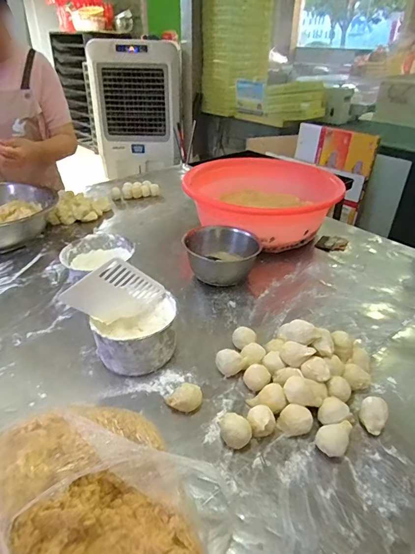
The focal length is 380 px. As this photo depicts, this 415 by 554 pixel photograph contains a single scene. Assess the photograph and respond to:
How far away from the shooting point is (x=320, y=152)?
247.7cm

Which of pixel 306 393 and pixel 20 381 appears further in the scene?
pixel 20 381

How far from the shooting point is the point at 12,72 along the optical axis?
1.14 m

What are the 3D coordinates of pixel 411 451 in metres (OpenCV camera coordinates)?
(0.281, 0.240, 0.523)

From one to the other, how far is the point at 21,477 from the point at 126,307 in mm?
319

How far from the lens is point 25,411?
57.0 cm

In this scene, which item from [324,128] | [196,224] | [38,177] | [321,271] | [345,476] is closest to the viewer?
[345,476]

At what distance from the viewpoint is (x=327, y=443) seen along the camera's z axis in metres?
0.51

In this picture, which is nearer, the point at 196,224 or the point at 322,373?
the point at 322,373

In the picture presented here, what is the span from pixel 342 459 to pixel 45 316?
58.5cm

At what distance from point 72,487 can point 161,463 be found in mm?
95

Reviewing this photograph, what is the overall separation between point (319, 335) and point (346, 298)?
0.25m

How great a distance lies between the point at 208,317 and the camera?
768 mm

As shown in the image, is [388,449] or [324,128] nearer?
[388,449]

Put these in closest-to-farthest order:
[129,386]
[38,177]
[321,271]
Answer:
[129,386] < [321,271] < [38,177]

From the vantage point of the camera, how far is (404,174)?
2.31m

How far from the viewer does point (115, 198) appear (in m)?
1.28

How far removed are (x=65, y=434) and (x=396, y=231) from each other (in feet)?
8.28

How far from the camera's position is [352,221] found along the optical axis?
7.857ft

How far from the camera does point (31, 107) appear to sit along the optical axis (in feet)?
3.85

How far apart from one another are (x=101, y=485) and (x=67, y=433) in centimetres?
6.9

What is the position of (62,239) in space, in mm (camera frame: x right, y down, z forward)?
(-392, -100, 1030)

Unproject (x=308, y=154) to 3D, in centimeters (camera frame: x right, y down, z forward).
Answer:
(67.6, -82.5, 256.1)
